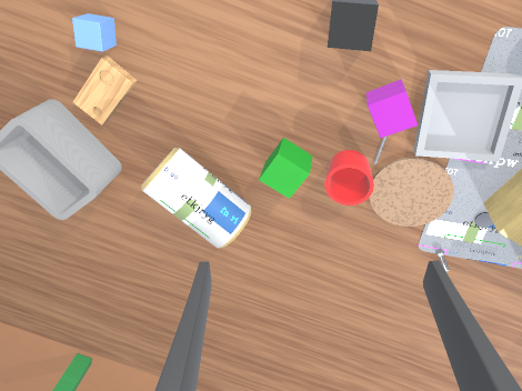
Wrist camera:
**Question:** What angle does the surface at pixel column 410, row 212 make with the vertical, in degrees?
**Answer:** Roughly 90 degrees

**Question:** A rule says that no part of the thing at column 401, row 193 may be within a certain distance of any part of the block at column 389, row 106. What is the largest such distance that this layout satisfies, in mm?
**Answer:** Roughly 51mm

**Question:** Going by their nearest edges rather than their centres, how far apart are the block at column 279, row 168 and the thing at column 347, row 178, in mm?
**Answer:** Roughly 19mm

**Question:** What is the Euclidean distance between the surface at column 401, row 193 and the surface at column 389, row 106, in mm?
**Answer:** Roughly 131mm

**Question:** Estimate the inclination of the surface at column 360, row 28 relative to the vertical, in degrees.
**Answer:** Roughly 90 degrees

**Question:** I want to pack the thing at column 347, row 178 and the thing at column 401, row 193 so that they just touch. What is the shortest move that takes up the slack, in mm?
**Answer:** Roughly 7mm

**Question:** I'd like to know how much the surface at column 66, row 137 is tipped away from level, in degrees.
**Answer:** Roughly 90 degrees

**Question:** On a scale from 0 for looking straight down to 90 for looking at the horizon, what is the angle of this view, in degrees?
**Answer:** Roughly 36 degrees

